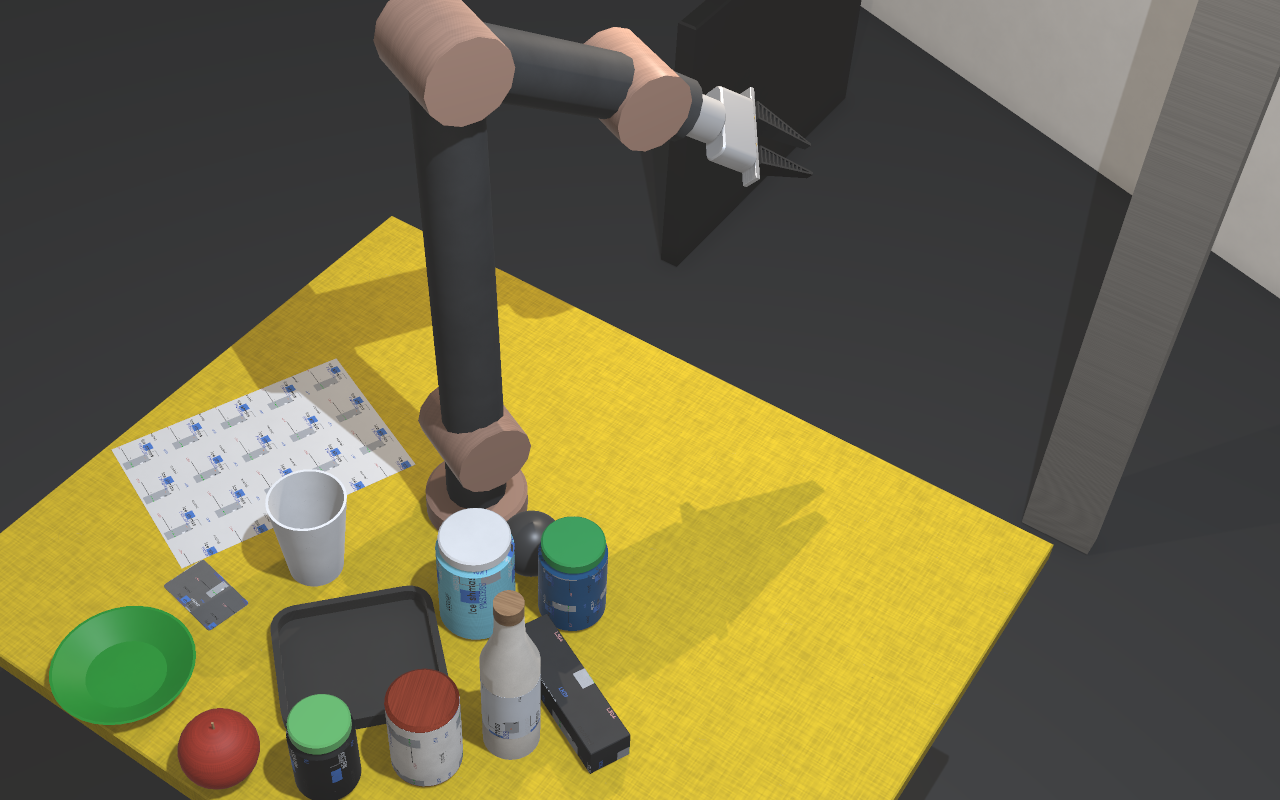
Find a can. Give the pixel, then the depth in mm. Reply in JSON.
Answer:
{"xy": [424, 727], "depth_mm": 1585}

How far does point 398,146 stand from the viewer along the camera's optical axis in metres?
3.81

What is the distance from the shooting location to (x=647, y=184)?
12.323 feet

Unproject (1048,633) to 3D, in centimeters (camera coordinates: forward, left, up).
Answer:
(293.3, -73.4, -41.9)

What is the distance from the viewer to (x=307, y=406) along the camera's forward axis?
2.02 meters

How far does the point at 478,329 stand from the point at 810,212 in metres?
2.15

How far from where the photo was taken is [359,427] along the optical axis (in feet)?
6.55

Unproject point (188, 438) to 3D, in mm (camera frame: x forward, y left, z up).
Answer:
(1972, 545, -47)

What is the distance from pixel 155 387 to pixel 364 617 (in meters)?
1.61

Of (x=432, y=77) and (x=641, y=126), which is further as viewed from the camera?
(x=641, y=126)

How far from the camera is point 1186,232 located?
251.1 cm

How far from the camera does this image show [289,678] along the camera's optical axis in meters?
1.74

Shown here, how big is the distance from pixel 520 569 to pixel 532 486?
15.5 cm

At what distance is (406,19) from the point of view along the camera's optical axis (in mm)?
1425

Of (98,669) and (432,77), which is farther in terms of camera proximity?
(98,669)

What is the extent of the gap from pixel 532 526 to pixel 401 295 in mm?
491

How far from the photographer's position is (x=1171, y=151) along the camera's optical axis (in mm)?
2441

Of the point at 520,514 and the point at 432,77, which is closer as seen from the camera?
the point at 432,77
